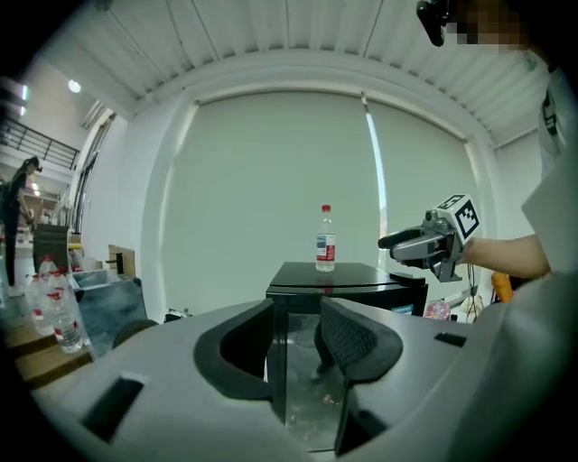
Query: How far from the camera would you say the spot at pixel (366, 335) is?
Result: Approx. 5.5 centimeters
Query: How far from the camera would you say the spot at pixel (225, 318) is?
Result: Approx. 7.2 centimeters
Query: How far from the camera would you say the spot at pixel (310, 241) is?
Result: Approx. 89.0 centimeters
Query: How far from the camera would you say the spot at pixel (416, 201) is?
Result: Approx. 88.4 centimeters
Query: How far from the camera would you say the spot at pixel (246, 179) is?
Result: Approx. 91.6 centimeters
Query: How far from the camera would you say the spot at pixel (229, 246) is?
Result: Approx. 89.9 centimeters
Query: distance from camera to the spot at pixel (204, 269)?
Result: Approx. 89.5 centimeters
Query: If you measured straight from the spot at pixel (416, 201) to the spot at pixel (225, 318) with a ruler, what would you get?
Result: Approx. 136.0 centimeters
